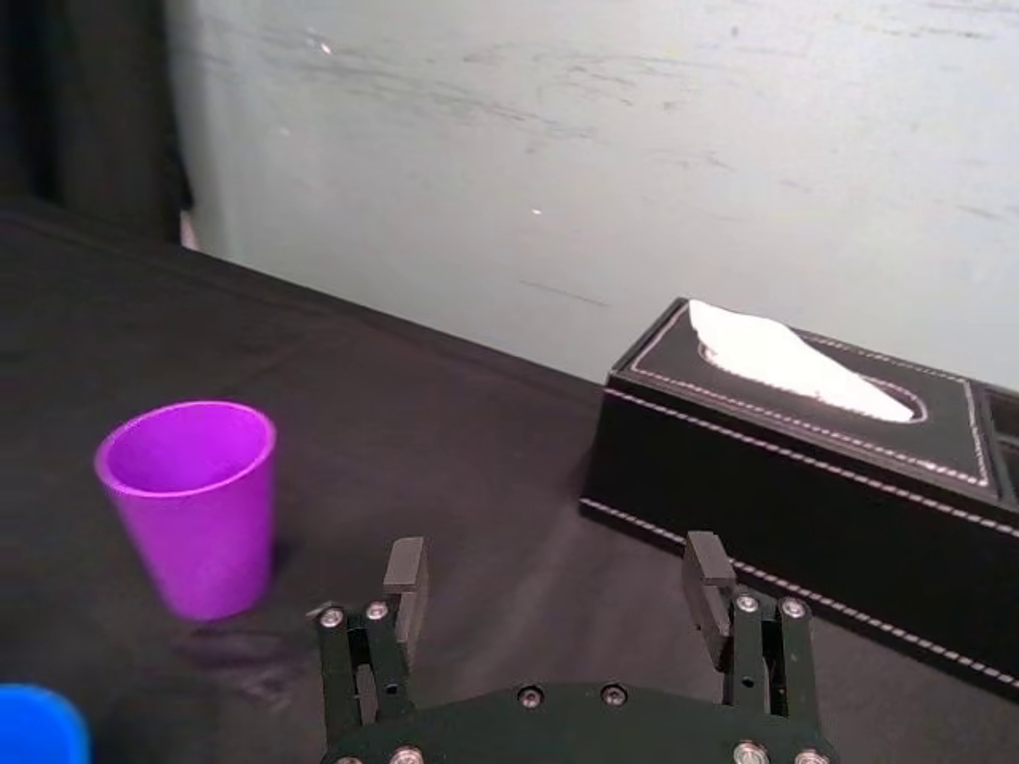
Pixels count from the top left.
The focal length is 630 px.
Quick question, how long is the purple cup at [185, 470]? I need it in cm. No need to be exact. I make the purple cup at [185, 470] about 9 cm.
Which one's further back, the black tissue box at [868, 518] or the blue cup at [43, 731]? The black tissue box is the farther one.
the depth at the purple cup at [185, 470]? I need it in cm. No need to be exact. About 28 cm.
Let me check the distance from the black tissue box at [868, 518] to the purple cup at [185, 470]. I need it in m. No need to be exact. roughly 0.31 m
